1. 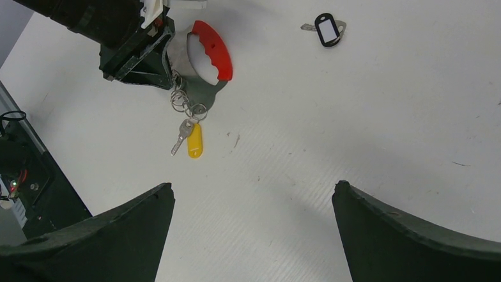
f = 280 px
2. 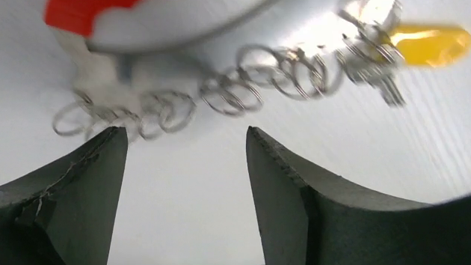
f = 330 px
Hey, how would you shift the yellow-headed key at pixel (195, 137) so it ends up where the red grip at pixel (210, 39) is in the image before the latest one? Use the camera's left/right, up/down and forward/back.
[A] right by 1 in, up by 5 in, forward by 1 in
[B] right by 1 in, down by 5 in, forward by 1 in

[A] right by 1 in, up by 5 in, forward by 1 in

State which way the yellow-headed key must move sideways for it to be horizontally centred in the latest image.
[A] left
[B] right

[A] left

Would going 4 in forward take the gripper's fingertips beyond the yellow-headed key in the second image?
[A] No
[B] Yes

[B] Yes

